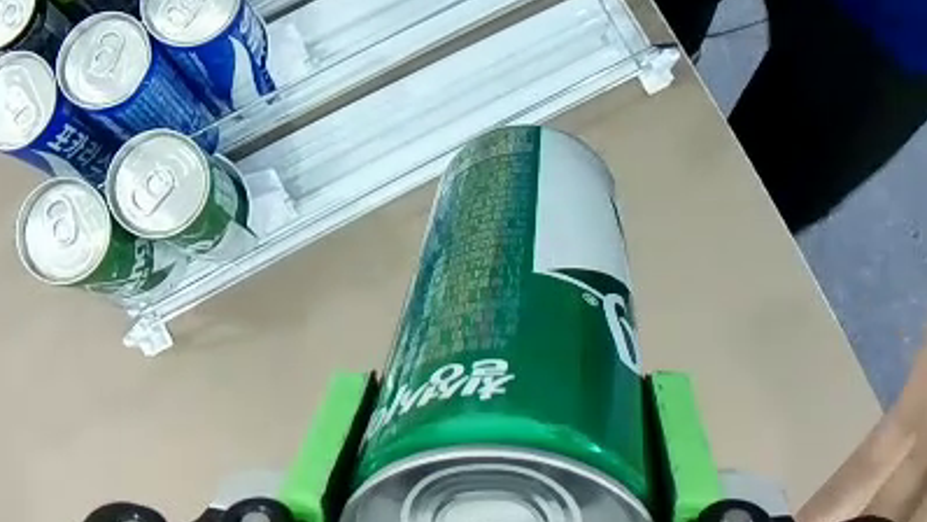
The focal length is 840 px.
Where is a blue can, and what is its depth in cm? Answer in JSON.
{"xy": [201, 17], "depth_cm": 39.0}
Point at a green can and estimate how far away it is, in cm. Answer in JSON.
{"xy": [71, 245], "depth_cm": 36.2}
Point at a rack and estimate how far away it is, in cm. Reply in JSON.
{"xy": [434, 22], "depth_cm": 53.7}
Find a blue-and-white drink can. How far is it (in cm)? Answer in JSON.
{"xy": [112, 71], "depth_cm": 37.9}
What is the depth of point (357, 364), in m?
0.50
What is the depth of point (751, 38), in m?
1.42
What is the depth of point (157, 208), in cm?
37.0
